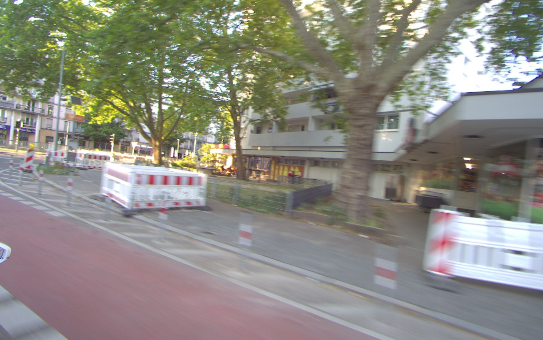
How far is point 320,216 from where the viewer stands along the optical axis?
26.5ft

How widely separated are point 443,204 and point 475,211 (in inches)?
48.7

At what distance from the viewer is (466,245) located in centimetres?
473

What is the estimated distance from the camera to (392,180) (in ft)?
64.0

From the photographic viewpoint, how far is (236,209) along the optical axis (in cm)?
954

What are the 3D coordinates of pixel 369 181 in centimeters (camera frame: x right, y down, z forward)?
(272, 10, 783)

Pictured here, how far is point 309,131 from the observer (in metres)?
26.7

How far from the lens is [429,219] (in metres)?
10.6

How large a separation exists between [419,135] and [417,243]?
4335mm

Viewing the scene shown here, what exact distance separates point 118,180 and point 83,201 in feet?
5.37

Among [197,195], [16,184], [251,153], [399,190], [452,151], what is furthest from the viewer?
[251,153]

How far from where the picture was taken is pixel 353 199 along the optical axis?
7795mm

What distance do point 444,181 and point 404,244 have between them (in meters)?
8.66

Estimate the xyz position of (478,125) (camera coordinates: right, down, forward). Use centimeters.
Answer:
(478, -116, 647)

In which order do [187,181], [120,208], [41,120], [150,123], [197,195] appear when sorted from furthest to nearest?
1. [41,120]
2. [150,123]
3. [197,195]
4. [187,181]
5. [120,208]

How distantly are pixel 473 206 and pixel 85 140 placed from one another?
74.8m

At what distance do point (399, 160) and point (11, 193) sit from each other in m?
18.9

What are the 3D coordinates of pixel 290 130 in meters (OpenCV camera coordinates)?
(2.06, -5.11, 31.46)

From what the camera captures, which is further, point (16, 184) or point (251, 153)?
point (251, 153)

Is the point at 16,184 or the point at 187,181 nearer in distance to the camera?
the point at 187,181

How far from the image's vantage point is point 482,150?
396 inches

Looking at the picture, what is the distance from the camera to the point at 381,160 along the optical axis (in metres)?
19.1

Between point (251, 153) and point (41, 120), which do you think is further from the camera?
point (41, 120)
